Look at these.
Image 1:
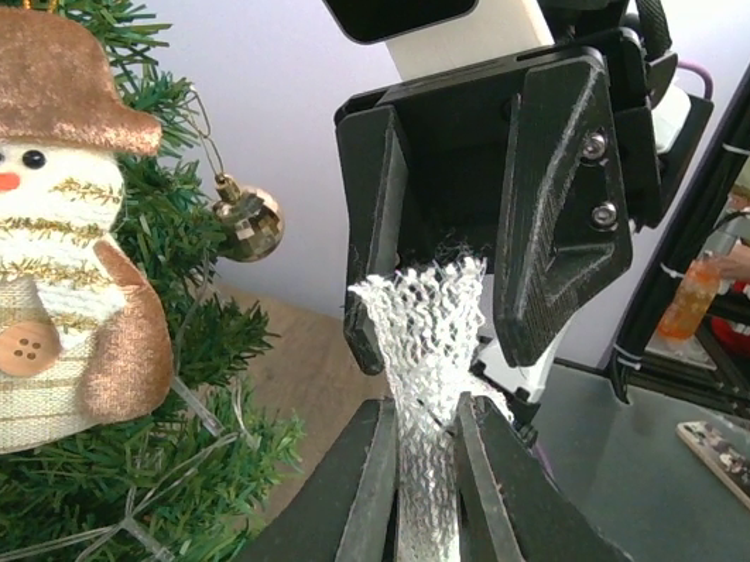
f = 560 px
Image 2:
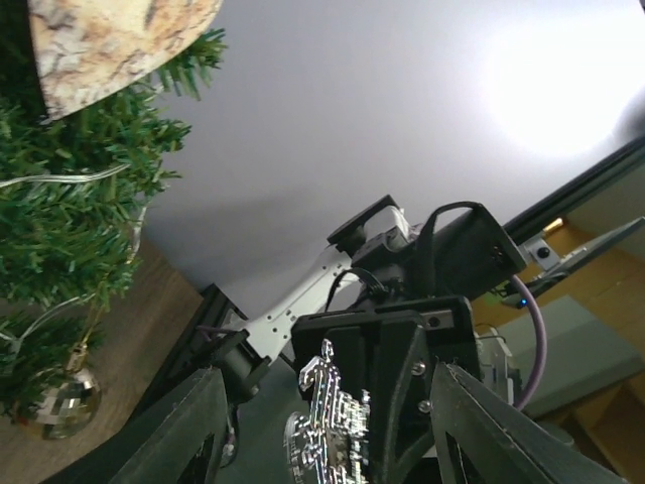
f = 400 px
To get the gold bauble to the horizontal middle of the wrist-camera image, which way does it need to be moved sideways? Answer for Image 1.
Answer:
Right.
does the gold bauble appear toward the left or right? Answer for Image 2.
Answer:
Left.
